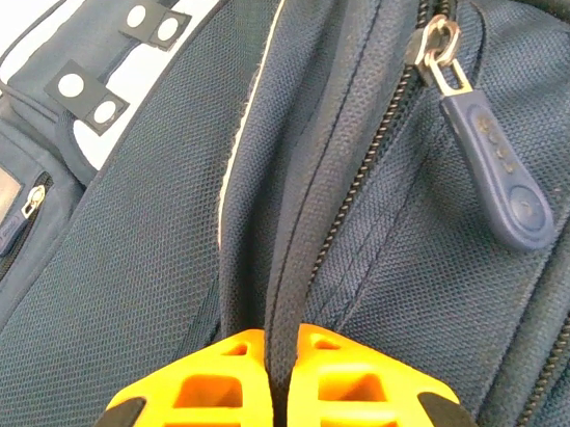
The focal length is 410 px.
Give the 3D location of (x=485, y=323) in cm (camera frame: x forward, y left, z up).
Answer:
(9.2, -4.5, -2.5)

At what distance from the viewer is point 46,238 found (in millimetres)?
218

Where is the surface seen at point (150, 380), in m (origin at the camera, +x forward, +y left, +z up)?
(0.068, 0.023, -0.028)

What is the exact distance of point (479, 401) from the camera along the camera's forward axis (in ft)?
0.286

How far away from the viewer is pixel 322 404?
0.061 meters

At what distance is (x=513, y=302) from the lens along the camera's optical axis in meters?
0.093

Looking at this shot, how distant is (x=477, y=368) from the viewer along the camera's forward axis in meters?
0.089

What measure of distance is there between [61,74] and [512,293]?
277 mm

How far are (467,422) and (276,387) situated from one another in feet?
0.097

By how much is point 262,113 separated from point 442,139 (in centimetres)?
4.7

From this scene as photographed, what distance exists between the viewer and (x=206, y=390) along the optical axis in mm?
73

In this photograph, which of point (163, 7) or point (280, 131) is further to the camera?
point (163, 7)

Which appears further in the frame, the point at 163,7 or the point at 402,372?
the point at 163,7

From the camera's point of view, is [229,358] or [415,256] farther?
[415,256]

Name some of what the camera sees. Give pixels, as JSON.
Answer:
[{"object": "backpack", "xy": [133, 263]}]

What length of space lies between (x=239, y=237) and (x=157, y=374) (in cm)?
4.0

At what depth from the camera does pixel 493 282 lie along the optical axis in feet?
0.312

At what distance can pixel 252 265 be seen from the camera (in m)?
0.105
